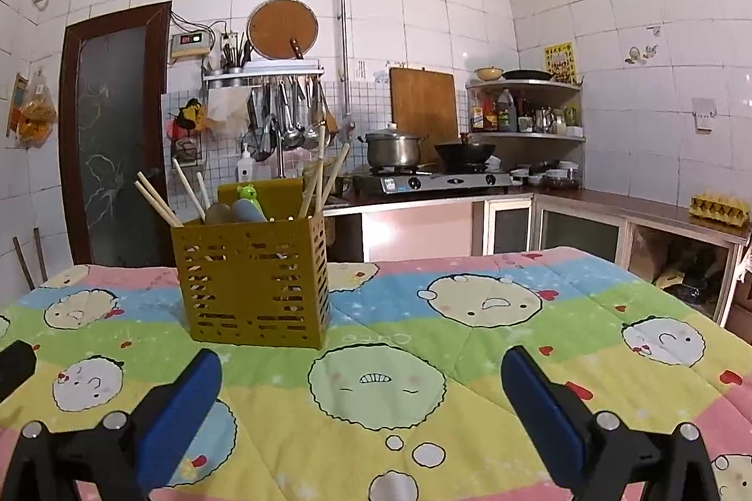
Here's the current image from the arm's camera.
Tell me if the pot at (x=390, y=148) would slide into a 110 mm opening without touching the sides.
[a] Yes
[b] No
[b]
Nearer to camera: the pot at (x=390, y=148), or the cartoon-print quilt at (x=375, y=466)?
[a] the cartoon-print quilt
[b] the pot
[a]
